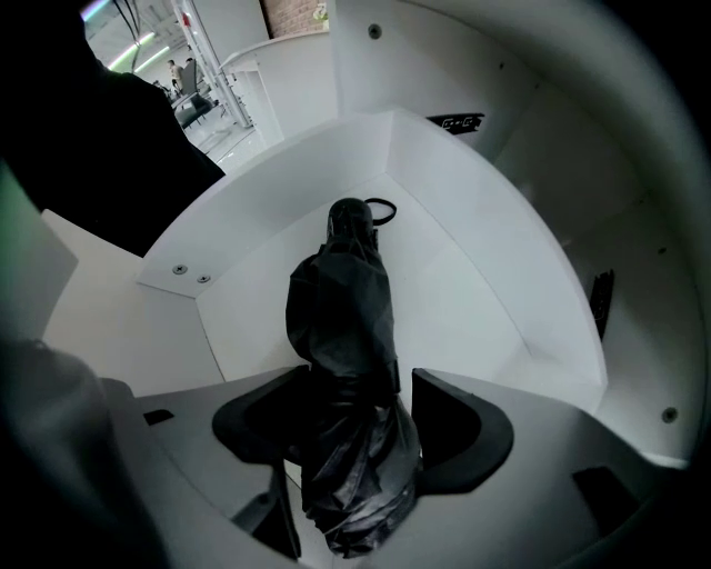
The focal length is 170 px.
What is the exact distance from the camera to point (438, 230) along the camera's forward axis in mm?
165

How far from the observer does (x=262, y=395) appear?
2.48 inches

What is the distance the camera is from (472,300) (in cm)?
14.6

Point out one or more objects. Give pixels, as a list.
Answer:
- black folded umbrella [341, 335]
- open white drawer [477, 251]

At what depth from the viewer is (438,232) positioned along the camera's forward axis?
165mm
